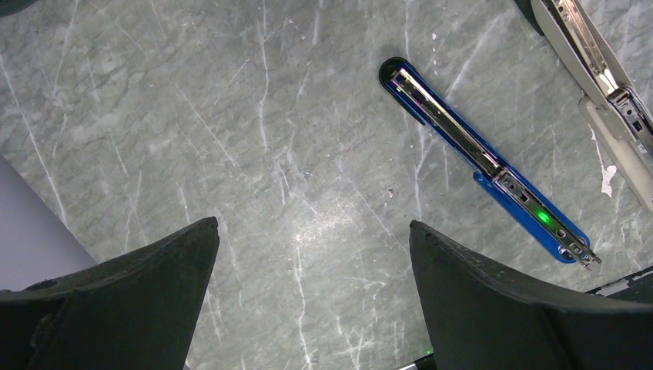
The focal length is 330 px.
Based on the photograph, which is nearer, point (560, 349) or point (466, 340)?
point (560, 349)

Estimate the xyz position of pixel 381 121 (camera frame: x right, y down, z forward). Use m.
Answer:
(0.051, -0.060, 0.305)

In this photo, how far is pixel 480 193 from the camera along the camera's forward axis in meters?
0.33

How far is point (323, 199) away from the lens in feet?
1.08

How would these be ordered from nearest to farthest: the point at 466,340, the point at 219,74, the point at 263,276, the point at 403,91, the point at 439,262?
the point at 466,340
the point at 439,262
the point at 403,91
the point at 219,74
the point at 263,276

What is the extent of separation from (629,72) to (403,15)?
20.8 centimetres

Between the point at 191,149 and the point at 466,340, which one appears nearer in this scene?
the point at 466,340

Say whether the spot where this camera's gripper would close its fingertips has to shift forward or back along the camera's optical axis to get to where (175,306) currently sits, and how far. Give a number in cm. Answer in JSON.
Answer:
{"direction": "back", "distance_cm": 4.2}

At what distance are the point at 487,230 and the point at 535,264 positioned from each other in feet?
0.23

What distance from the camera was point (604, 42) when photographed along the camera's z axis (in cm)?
26.0

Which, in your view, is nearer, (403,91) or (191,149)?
(403,91)

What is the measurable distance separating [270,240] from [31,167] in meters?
0.24

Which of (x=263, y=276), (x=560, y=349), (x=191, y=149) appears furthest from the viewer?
(x=263, y=276)

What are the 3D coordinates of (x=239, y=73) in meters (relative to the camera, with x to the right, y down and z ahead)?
(-0.075, -0.100, 0.291)

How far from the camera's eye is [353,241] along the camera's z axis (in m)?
0.35

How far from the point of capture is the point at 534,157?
12.43 inches

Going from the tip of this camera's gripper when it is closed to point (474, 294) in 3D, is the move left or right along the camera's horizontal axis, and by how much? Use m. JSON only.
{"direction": "right", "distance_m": 0.044}

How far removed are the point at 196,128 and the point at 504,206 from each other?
303mm

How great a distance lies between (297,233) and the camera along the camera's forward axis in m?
0.34

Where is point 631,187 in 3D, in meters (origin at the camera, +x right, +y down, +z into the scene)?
(0.302, 0.001, 0.324)

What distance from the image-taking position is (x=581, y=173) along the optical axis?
0.32 metres

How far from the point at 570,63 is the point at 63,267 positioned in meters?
0.52

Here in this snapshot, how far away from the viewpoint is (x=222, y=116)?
304 millimetres

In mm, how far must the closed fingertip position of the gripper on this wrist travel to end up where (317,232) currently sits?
195

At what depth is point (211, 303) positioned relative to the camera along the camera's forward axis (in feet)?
1.22

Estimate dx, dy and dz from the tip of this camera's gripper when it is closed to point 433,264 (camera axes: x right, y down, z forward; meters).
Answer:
(0.044, 0.009, -0.033)

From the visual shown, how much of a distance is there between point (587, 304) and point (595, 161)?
1.104 ft
